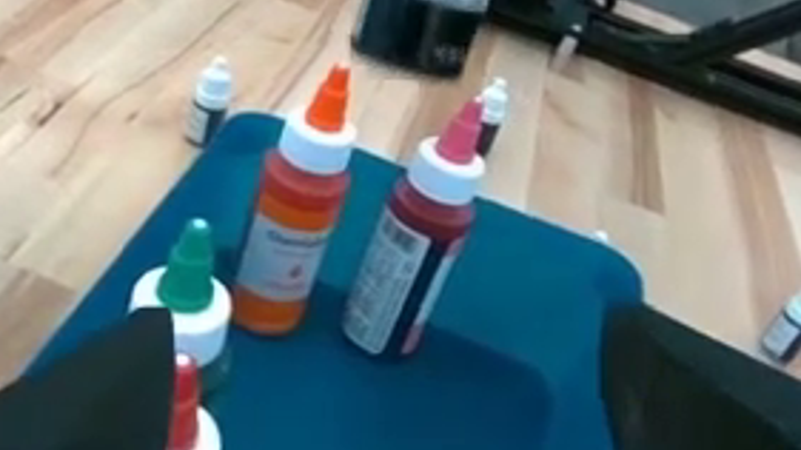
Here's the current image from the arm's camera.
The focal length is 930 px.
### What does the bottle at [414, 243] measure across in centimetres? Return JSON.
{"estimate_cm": 3.4}

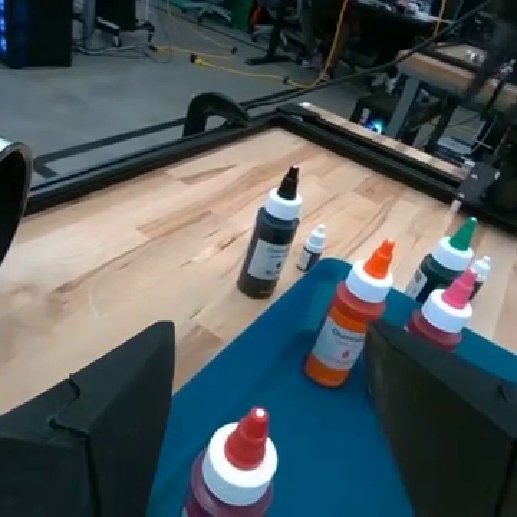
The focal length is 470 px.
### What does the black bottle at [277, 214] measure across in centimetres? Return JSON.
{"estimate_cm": 3.1}

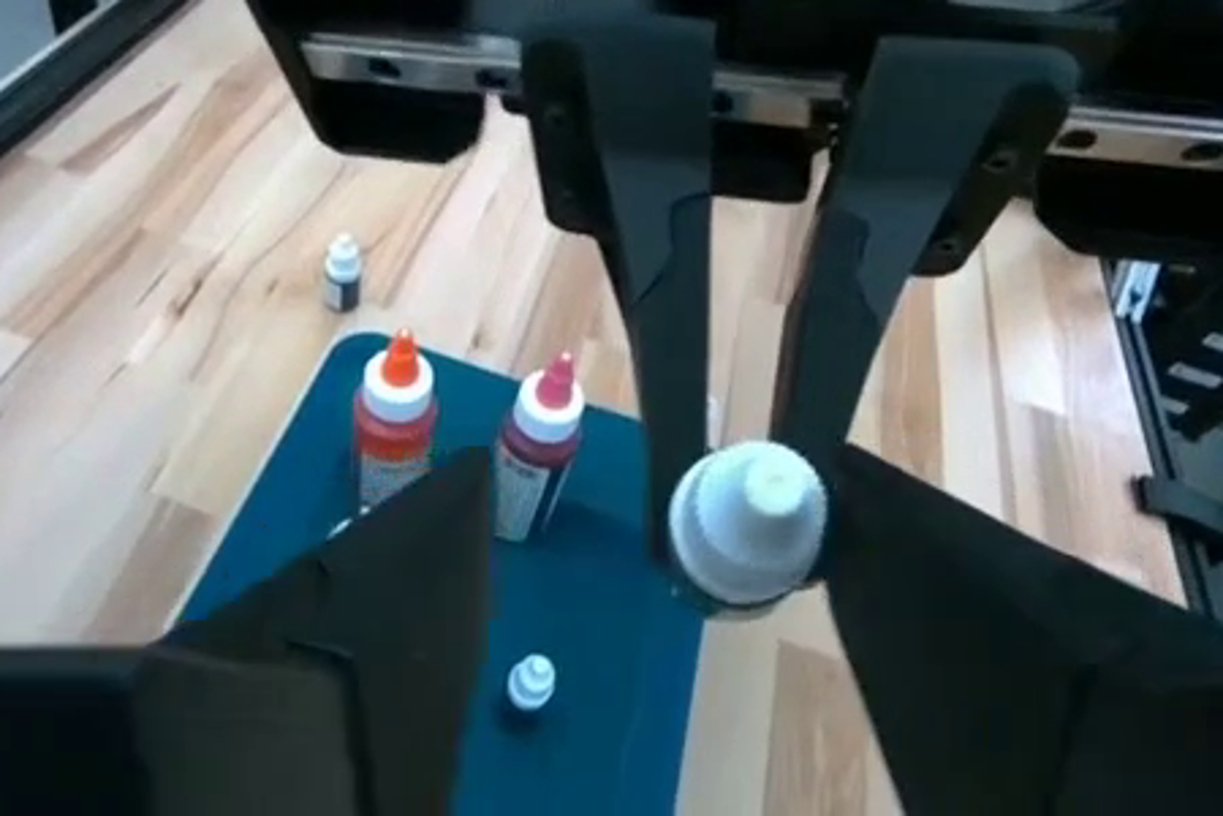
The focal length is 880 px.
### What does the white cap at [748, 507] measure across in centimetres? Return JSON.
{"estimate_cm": 1.8}

